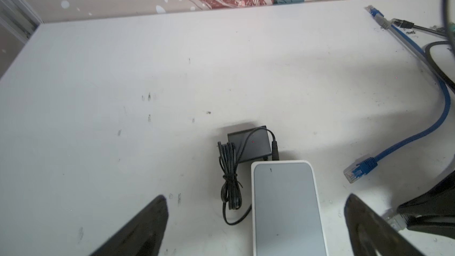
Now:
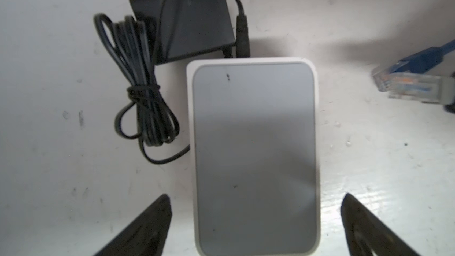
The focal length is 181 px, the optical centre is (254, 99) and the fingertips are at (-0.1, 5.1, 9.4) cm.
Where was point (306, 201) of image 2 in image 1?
[317, 243]
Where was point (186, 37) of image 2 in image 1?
[250, 151]
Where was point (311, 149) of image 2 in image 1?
[317, 212]
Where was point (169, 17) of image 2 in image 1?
[243, 142]
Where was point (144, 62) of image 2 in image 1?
[233, 162]
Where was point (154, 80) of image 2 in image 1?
[235, 171]
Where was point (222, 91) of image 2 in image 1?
[268, 177]
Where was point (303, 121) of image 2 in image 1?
[310, 193]
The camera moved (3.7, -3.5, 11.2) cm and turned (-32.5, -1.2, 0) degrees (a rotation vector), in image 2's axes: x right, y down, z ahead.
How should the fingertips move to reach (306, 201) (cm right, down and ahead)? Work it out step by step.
Match in image 1: (317, 243)
Lens distortion: small
With the camera's turn undone = (317, 243) rotated by (32.5, 1.2, 0) degrees = (307, 118)
Disparity in y = 118 - 201 = -83 px
Pixels from centre = 118 - 99 = 19 px
Depth = (focal length * move down - pixels from centre * move ahead) / disparity = (181 * (-3.5) - 19 * 11.2) / (-83) = (-633.5 - 212.8) / (-83) = -846.3 / (-83) = 10.2 cm
Right of the camera ~ 2.9 cm
Down from the camera ~ 5.4 cm
From the fingertips = (right, down, depth) - fingertips = (2.9, 5.4, 10.2) - (-0.1, 5.1, 9.4) = (3.0, 0.3, 0.8) cm
Between the fingers? maybe
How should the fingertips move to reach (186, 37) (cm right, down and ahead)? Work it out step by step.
Match in image 1: (250, 151)
Lens distortion: small
With the camera's turn undone = (250, 151) rotated by (32.5, 1.2, 0) degrees = (254, 45)
Disparity in x = 254 - 186 = 68 px
Pixels from centre = 254 - 254 = 0 px
Depth = (focal length * move right - pixels from centre * move ahead) / disparity = (181 * 3.7 - 0 * 11.2) / 68 = (669.7 - 0) / 68 = 669.7 / 68 = 9.8 cm
Right of the camera ~ -3.7 cm
Down from the camera ~ -3.1 cm
From the fingertips = (right, down, depth) - fingertips = (-3.7, -3.1, 9.8) - (-0.1, 5.1, 9.4) = (-3.6, -8.2, 0.4) cm
Between the fingers? no
